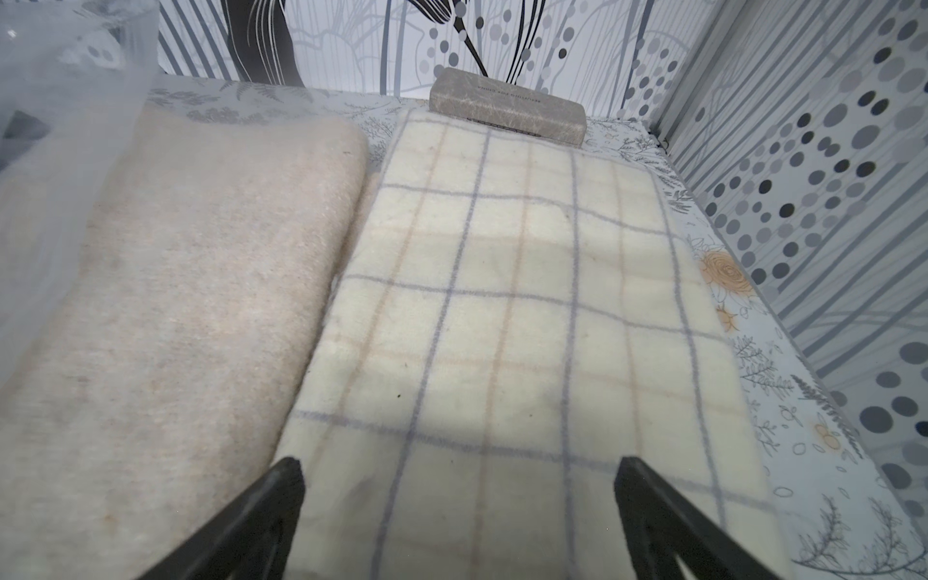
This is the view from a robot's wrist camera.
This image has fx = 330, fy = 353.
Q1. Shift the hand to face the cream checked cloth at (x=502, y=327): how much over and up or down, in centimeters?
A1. right: 2.0 and up: 0.2

